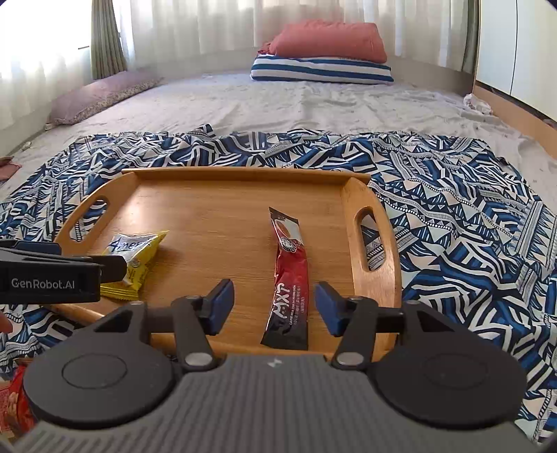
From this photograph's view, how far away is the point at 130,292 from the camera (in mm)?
198

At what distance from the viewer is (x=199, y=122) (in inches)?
23.67

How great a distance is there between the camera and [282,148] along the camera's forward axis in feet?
1.36

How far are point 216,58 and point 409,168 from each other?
1.40 metres

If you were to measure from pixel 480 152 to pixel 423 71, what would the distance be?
111.2 centimetres

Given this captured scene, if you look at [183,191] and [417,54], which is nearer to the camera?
[183,191]

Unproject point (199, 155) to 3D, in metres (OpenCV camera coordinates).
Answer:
(-0.126, -0.111, 0.412)

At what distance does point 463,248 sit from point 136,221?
401 mm

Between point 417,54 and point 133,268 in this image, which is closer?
point 133,268

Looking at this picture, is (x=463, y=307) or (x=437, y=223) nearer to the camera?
(x=463, y=307)

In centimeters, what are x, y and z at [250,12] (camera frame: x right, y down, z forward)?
(-14.3, -118.7, 111.0)

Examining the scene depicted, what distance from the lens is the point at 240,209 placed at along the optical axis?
305 millimetres

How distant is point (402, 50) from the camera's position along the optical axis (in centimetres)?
110.9

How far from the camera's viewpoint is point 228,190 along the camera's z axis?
1.097ft

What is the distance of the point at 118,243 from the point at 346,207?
0.860 feet

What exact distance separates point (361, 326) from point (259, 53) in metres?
1.32

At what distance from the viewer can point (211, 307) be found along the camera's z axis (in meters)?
0.09

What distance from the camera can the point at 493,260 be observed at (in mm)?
216

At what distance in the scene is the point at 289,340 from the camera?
168 millimetres

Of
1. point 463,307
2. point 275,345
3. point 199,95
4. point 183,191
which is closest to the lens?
point 275,345

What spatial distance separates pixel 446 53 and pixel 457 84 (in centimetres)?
21.6

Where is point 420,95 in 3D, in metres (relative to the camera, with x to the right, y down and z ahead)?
(0.618, -0.541, 0.888)

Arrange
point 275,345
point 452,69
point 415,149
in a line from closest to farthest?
1. point 275,345
2. point 415,149
3. point 452,69
